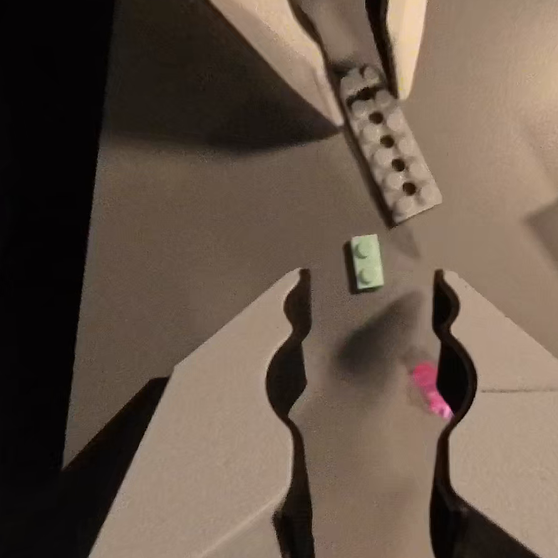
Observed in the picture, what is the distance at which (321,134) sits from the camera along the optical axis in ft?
0.53

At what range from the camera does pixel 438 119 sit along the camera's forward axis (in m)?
0.16

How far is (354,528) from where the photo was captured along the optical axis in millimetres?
151

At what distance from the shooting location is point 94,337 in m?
0.17

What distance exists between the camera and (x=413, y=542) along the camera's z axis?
14.9 cm

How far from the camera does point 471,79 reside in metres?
0.16

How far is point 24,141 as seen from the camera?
0.25m
